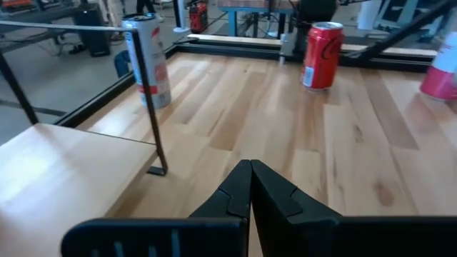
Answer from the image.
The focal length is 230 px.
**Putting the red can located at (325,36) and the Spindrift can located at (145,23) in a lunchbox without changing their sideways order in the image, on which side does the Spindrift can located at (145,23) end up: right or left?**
left

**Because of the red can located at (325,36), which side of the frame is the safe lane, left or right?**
left

